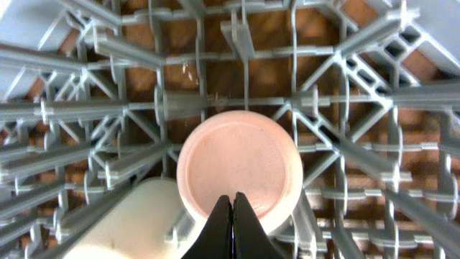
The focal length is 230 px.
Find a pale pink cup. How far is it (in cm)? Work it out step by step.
Position in the image: (216, 159)
Edges: (178, 162), (302, 177)
Apparent span = √((302 − 178)² + (177 − 162)²) = 125 px
True span ≈ 6.3 cm
Distance = focal length × true span / apparent span = 230 × 6.3 / 125 = 11.6 cm
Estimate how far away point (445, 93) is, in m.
0.123
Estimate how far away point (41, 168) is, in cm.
16.9
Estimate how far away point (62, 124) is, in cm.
22.1
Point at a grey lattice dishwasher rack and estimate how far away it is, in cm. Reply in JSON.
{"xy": [65, 107], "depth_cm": 14.4}
